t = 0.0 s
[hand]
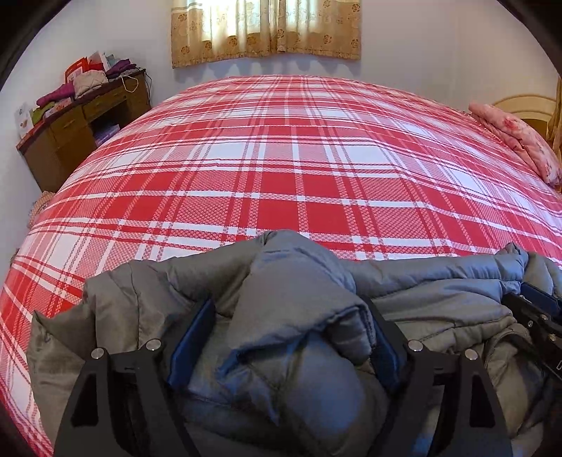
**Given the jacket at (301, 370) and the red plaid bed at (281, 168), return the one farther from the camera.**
the red plaid bed

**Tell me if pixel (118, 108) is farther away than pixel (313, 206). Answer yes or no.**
yes

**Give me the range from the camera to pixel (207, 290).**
0.113 m

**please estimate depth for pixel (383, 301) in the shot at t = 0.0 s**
0.109 m

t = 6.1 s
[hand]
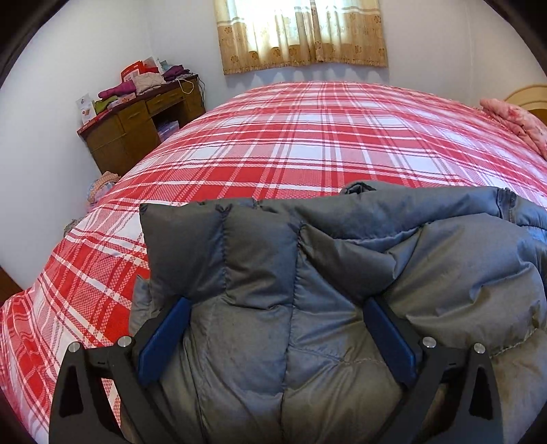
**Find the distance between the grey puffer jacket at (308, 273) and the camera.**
0.112 m

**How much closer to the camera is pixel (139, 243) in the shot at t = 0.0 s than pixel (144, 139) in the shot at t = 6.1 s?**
1.018 m

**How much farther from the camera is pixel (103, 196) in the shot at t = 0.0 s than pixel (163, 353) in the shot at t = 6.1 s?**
0.130 m

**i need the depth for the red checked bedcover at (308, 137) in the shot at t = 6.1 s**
0.296 m

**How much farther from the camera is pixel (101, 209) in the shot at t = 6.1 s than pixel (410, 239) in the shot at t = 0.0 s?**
0.092 m

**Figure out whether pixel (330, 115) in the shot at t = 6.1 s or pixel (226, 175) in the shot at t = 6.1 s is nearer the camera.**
pixel (226, 175) in the shot at t = 6.1 s

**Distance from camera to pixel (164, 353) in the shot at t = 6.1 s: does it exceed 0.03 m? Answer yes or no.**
yes

